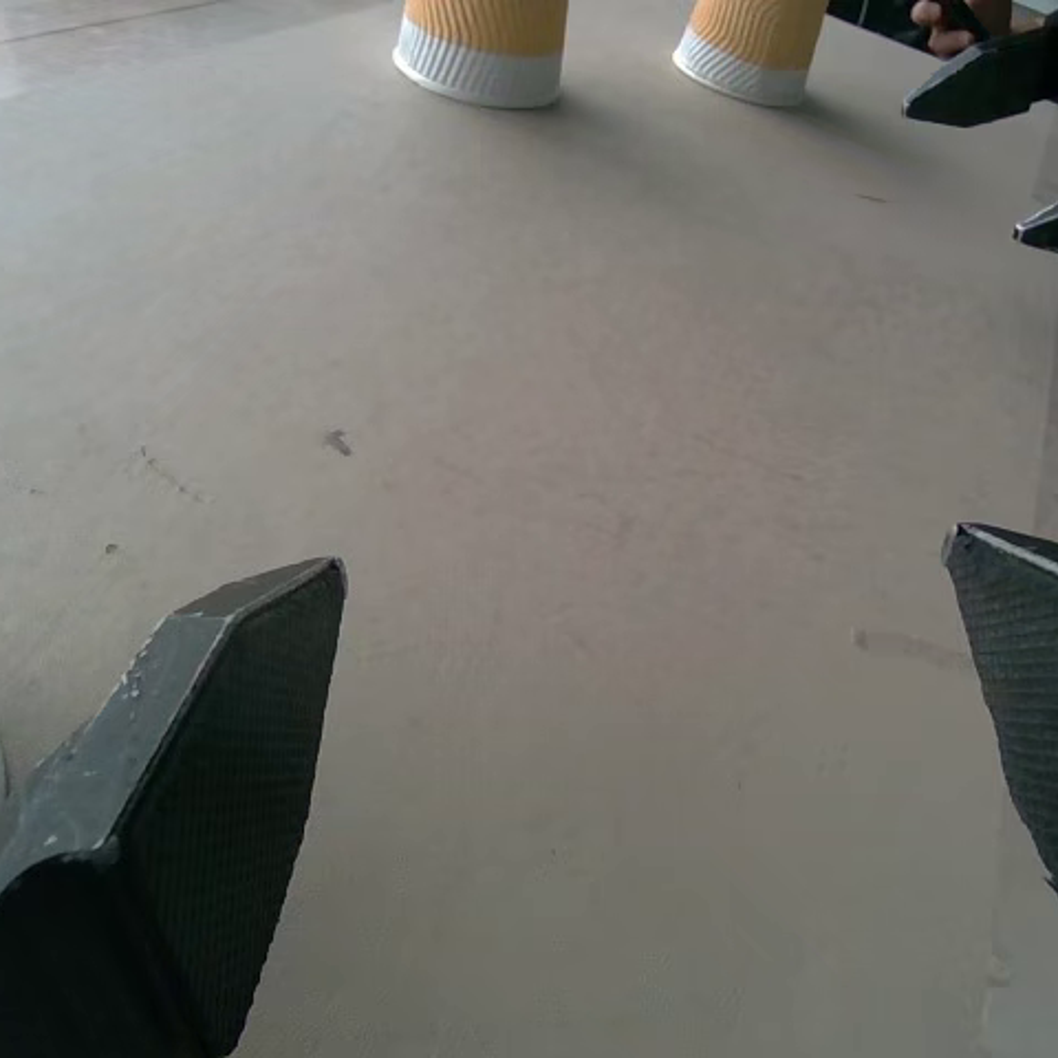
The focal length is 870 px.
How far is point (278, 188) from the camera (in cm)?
27.1
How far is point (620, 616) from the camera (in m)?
0.180
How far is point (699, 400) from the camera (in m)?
0.240
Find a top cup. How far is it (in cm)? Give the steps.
Pixel: (492, 54)
Edges: (395, 54), (560, 54)
Size in the image = 560 − 395 = 165 px
True size ≈ 6.8 cm
Distance from the camera = focal length × true size / size in the image = 870 × 6.8 / 165 = 35.9 cm
